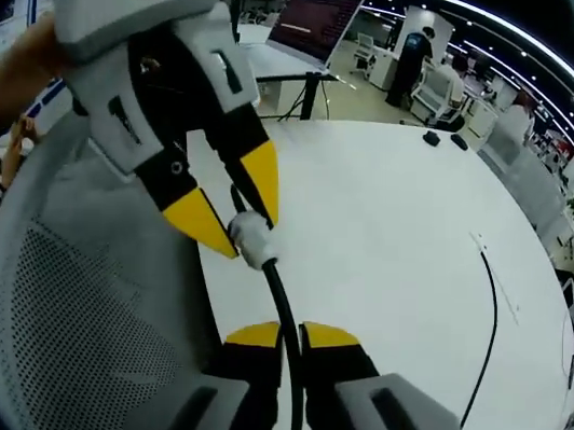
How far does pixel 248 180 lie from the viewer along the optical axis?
0.11 m

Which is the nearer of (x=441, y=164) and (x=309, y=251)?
(x=309, y=251)

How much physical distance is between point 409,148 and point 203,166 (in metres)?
0.58

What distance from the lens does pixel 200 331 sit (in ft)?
0.78

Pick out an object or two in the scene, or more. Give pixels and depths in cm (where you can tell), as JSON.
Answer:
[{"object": "gland", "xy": [251, 238], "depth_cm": 11.1}, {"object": "cable", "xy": [286, 307]}]

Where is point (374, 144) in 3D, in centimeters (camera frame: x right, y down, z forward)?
(23.5, -19.1, 56.2)

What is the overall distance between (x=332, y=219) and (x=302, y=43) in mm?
470

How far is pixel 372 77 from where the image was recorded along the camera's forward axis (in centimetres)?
331.7

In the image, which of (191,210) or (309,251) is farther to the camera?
(309,251)

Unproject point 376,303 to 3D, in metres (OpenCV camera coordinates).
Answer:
(0.126, 0.126, 0.289)

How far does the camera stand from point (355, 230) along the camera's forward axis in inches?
14.49

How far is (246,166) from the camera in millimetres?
107

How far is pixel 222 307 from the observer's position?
10.16 inches

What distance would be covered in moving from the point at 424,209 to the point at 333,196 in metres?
0.22

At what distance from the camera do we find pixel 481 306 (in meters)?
0.30

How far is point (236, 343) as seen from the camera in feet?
0.26

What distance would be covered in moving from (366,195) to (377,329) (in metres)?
0.26

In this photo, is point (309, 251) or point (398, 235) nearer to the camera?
point (309, 251)
